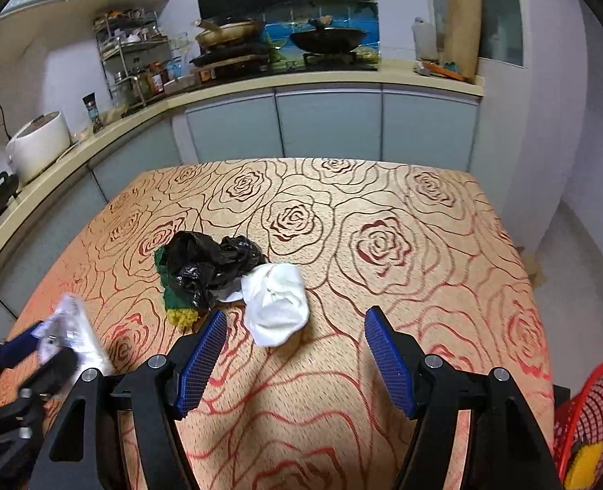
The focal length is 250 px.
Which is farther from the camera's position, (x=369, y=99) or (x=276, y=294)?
(x=369, y=99)

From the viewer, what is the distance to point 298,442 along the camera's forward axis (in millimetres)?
118

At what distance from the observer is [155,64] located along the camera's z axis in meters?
0.906

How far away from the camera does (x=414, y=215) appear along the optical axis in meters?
0.260

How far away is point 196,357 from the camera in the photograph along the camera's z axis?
0.264 ft

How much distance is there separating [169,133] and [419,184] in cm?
93.6

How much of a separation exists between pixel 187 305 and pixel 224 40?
1074mm

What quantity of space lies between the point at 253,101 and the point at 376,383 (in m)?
0.886

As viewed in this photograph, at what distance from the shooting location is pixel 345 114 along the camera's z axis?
0.770 m

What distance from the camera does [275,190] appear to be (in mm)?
326

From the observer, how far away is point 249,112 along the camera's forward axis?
31.39 inches

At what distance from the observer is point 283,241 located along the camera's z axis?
0.251 meters

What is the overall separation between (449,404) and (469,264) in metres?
0.192

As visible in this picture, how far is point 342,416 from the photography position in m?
0.128

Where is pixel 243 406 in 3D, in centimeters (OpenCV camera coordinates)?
(-3.8, 10.6, 13.8)

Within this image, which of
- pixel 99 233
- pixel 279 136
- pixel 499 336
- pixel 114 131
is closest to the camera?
pixel 499 336

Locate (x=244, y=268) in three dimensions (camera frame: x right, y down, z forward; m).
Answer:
(-0.043, 0.017, 0.185)

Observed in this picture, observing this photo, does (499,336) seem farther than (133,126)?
No

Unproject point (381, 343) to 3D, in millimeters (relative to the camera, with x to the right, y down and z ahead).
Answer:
(34, 41, 96)

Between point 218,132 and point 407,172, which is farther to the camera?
point 218,132

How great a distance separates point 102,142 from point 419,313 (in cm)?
80.4

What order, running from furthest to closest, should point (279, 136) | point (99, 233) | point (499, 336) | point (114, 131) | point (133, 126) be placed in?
point (279, 136) > point (133, 126) > point (114, 131) > point (99, 233) > point (499, 336)

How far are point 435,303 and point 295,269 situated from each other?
0.380ft
